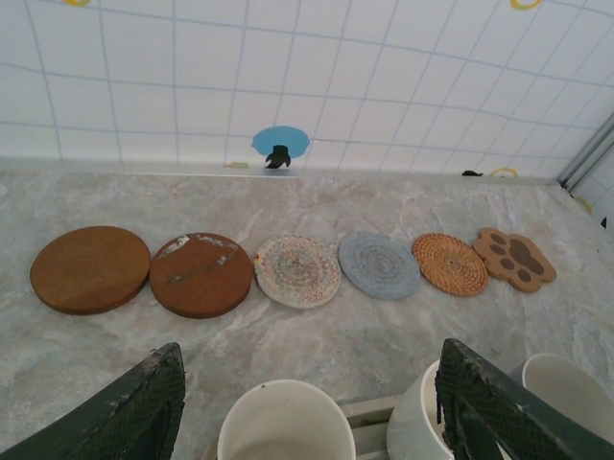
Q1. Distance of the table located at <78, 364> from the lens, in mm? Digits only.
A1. 326

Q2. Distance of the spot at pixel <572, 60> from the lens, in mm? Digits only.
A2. 596

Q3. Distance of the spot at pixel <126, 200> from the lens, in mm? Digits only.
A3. 471

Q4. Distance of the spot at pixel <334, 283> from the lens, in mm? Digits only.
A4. 441

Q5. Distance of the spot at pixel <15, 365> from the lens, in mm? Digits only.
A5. 315

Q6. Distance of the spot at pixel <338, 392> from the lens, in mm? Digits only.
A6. 359

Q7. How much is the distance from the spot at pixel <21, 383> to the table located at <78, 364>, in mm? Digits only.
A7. 41

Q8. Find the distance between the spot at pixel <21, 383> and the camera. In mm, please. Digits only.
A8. 306

